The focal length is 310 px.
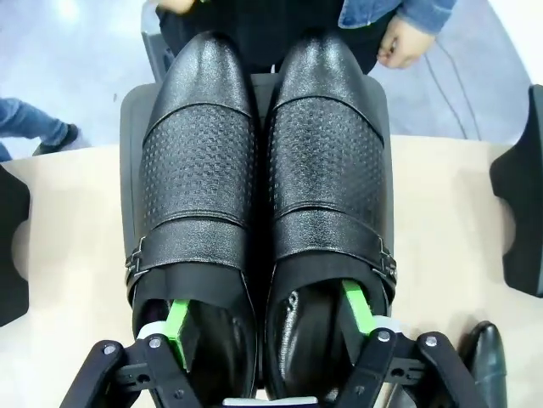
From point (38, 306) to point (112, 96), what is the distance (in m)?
1.240

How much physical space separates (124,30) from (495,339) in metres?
1.869

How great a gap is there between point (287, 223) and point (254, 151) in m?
0.047

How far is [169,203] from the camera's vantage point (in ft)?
0.438

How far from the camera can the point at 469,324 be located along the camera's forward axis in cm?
30.0

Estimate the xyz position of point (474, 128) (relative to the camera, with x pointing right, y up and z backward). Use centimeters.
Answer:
(98.6, 38.8, -122.7)

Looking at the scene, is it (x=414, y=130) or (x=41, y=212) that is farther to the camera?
(x=414, y=130)

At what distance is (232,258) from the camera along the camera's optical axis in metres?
0.125

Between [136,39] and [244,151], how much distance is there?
159.2 cm

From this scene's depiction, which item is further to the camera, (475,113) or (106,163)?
(475,113)

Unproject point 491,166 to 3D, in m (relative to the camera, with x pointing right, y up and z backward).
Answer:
(0.298, 0.058, -0.338)

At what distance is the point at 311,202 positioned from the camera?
0.135 meters

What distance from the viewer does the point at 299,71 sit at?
0.561ft

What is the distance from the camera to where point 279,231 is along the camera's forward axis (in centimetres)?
13.6

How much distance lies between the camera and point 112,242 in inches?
12.31

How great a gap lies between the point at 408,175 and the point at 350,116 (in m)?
0.223

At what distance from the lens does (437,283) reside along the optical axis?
31.1 cm

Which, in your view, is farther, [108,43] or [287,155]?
[108,43]

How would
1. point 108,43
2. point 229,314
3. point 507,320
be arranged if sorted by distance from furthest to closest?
point 108,43
point 507,320
point 229,314

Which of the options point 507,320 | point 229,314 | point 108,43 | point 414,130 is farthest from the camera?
point 108,43

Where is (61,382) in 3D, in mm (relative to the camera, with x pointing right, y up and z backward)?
(-257, -213, -271)

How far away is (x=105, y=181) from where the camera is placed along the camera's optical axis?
328 millimetres

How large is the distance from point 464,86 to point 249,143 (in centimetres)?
162.2
